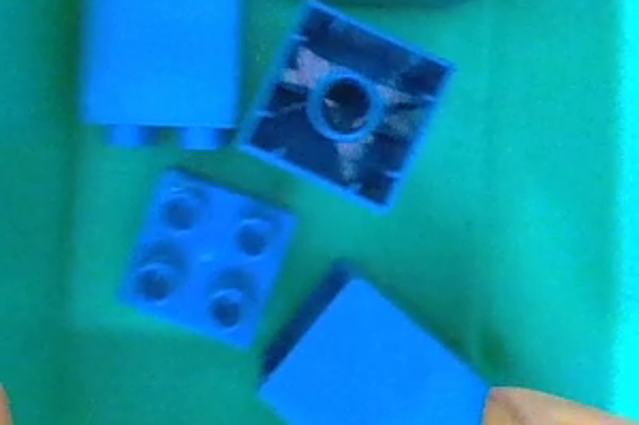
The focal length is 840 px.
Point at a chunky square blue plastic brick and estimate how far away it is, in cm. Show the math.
Pixel: (212, 242)
Endpoints: (182, 324), (231, 192)
Size in the image = √((231 - 182)² + (324 - 192)²) = 141 px
Real size ≈ 3.1 cm
Depth = focal length · real size / size in the image = 840 · 3.1 / 141 = 18.5 cm
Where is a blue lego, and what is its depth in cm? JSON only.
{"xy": [360, 381], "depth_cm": 17.0}
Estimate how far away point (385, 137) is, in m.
0.164
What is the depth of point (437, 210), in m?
0.201
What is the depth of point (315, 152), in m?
0.165
